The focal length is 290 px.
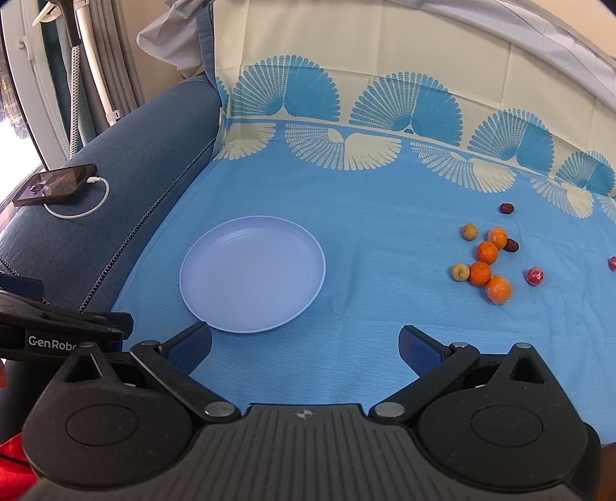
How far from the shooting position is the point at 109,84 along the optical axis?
2.194 ft

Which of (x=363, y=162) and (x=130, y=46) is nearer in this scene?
(x=363, y=162)

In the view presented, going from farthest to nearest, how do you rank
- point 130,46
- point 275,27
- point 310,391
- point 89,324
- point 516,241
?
point 130,46 → point 275,27 → point 516,241 → point 310,391 → point 89,324

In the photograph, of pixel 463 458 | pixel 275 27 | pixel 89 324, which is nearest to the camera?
pixel 463 458

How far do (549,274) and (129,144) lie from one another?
2.534 feet

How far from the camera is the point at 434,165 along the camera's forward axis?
22.62 inches

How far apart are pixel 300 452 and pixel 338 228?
0.428 metres

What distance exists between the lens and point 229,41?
53.9cm

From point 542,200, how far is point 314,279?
58.2 centimetres

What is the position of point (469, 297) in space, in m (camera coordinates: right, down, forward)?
(0.234, 0.055, 0.361)

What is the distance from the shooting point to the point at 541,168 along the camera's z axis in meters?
0.558

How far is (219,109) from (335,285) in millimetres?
532

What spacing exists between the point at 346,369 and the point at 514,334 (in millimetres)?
246

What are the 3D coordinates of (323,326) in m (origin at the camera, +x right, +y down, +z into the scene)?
(0.021, 0.083, 0.347)

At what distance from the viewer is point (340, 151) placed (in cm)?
60.9

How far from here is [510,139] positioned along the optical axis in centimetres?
54.7

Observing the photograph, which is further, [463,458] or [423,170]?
[423,170]

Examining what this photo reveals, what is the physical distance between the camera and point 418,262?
1.339 ft

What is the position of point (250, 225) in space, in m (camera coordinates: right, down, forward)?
(-0.086, -0.052, 0.445)

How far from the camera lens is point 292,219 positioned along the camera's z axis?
47.7 cm

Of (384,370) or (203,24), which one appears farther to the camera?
(203,24)

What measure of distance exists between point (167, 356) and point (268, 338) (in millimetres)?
256

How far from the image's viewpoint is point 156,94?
34.20 inches
